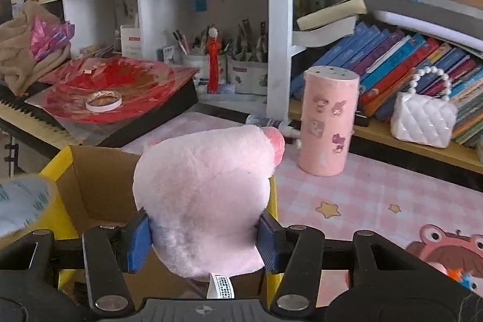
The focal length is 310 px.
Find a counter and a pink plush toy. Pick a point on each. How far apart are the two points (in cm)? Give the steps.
Counter: pixel (399, 196), depth ≈ 40.6 cm
Pink plush toy: pixel (205, 192), depth ≈ 11.6 cm
Difference in the image plane ≈ 31.6 cm
Depth difference = 40.6 - 11.6 = 29.0 cm
Distance = √(difference in the image plane² + depth difference²) = √(31.6² + 29.0²) = 42.9 cm
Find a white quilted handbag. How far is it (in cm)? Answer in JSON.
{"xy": [423, 118], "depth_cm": 44.0}
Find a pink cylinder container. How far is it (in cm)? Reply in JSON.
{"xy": [326, 122], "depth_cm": 42.8}
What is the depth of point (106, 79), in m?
0.723
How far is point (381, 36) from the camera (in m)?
0.494
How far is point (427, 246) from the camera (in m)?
0.311
